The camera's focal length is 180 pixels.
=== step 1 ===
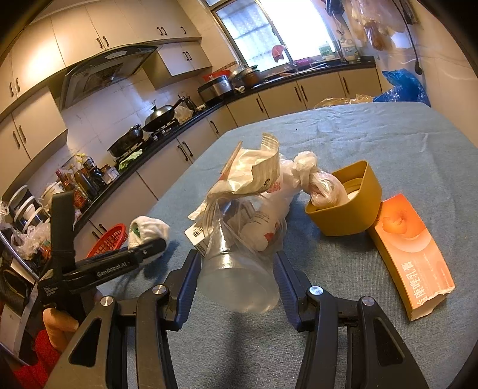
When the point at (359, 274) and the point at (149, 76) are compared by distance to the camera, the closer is the point at (359, 274).
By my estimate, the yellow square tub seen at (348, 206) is 4.5in from the camera.
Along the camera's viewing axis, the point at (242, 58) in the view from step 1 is 65.6in out.
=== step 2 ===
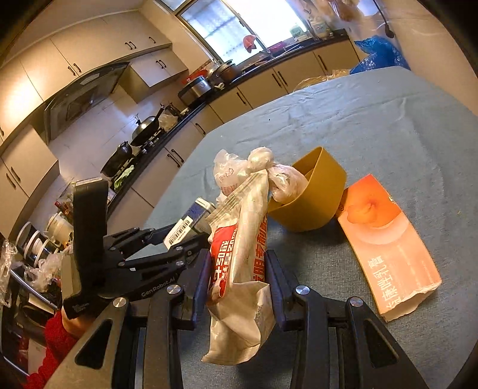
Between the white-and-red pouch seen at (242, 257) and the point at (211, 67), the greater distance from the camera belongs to the point at (211, 67).
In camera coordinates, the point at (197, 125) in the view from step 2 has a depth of 56.4in.
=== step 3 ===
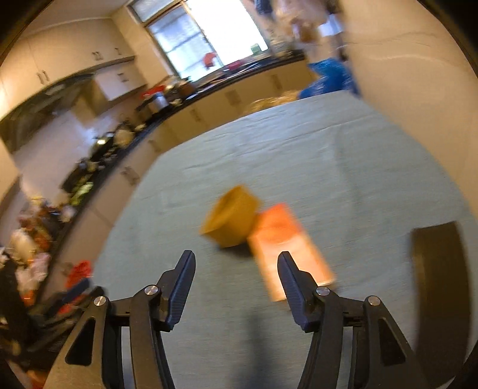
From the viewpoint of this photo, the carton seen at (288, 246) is 6.2in away.
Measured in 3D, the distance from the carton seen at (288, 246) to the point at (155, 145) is 62.7in.
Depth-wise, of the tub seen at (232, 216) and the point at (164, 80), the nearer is the tub seen at (232, 216).
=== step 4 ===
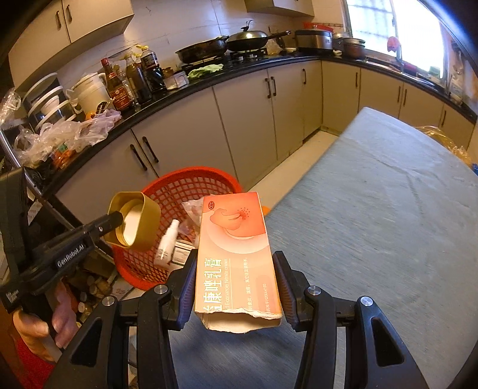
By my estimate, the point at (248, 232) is 4.7in from the camera.
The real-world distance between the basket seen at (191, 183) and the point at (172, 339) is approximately 9.6in.
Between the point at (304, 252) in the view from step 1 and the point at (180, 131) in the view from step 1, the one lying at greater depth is the point at (180, 131) in the view from step 1.
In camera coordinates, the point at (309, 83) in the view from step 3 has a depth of 45.7in.
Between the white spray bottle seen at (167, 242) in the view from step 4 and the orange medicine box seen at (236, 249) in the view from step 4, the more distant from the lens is the white spray bottle.
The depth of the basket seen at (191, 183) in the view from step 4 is 12.2in.
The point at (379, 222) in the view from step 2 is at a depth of 3.7in.
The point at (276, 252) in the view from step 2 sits 6.2in from the camera.
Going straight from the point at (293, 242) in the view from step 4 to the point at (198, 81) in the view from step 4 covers 28.8in.
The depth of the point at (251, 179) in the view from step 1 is 4.8in.
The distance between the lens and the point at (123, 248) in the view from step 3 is 12.9in.
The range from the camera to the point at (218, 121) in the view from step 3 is 60.7in.
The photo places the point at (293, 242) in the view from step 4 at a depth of 7.1in.
